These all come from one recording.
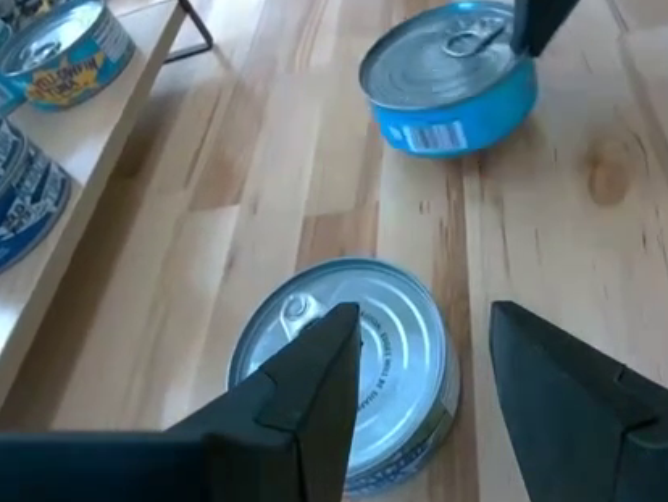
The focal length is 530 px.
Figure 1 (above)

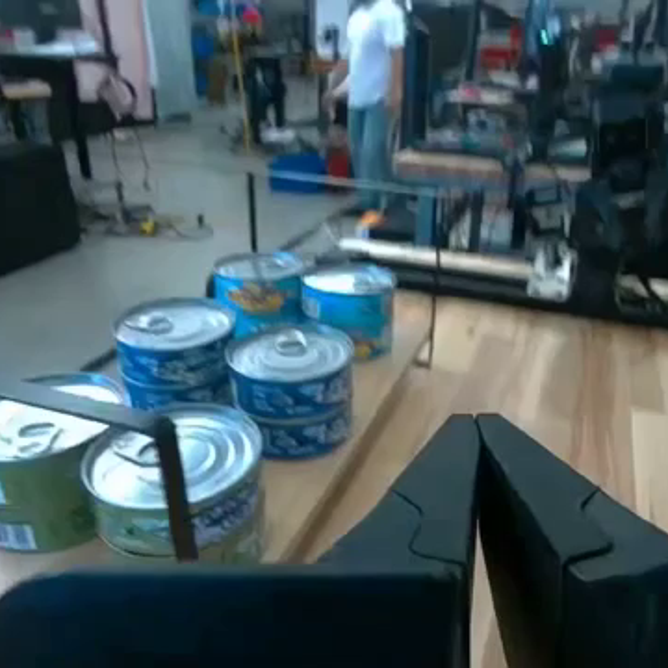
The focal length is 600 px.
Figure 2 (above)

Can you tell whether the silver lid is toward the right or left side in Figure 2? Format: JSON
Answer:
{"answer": "left"}
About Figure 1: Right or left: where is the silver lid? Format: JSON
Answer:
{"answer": "right"}
